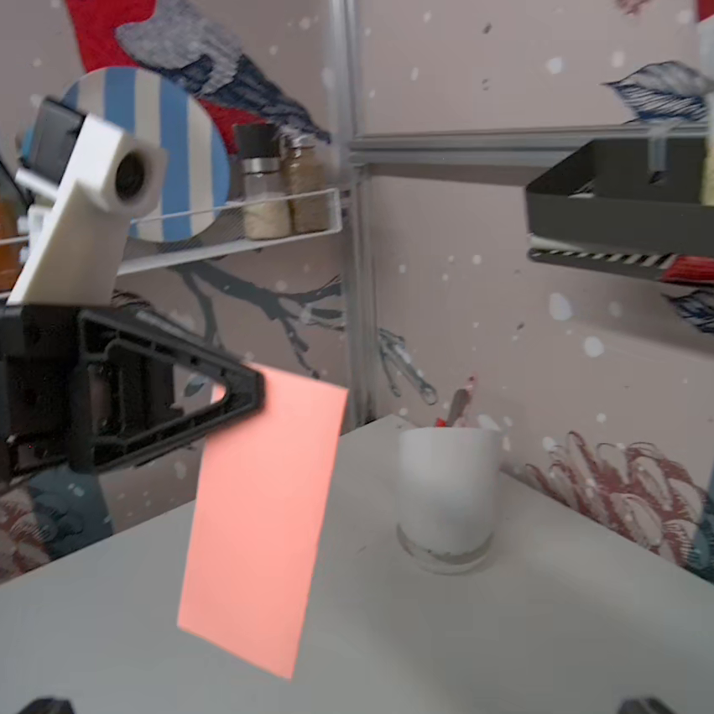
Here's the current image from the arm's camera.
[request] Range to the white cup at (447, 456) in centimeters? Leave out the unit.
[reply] 57.8
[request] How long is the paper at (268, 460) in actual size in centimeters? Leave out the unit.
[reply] 11.4
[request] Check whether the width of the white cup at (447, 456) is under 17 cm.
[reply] yes
